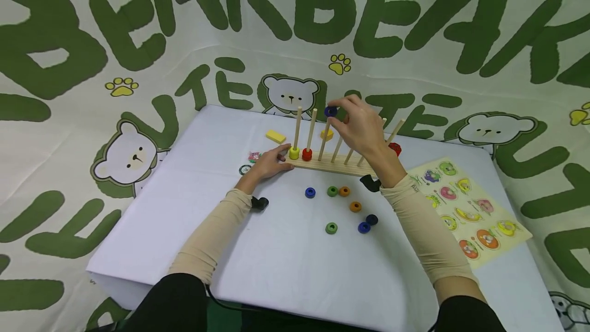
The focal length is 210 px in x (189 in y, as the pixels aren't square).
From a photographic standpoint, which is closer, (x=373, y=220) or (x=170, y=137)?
(x=373, y=220)

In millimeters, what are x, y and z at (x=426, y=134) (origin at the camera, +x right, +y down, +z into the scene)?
(431, -119, 727)

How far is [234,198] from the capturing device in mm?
448

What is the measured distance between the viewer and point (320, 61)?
1.832 ft

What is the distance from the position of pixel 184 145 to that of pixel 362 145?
0.540 metres

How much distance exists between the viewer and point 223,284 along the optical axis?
441 mm

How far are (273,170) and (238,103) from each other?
34.9 cm

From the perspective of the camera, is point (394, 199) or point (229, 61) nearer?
point (394, 199)

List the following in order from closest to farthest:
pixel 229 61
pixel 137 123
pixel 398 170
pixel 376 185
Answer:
pixel 398 170 → pixel 376 185 → pixel 137 123 → pixel 229 61

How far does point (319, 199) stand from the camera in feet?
1.874

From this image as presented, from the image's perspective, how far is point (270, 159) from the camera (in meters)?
0.553

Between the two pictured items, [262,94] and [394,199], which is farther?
[262,94]

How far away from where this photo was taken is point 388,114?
2.136 feet

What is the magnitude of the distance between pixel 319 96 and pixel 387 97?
0.649 feet

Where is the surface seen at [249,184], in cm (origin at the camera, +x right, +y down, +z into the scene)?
(-11.7, 4.9, 49.3)

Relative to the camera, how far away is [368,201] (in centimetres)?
58.1

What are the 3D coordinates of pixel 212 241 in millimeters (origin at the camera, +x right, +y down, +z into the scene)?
(-160, 154, 392)

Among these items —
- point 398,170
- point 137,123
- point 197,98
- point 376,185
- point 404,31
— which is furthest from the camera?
point 197,98

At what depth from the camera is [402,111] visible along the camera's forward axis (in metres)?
0.643

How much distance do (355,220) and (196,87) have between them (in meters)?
0.629

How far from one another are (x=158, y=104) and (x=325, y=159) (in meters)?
0.488

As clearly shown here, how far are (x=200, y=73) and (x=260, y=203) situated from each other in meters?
0.462

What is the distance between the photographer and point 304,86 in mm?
644
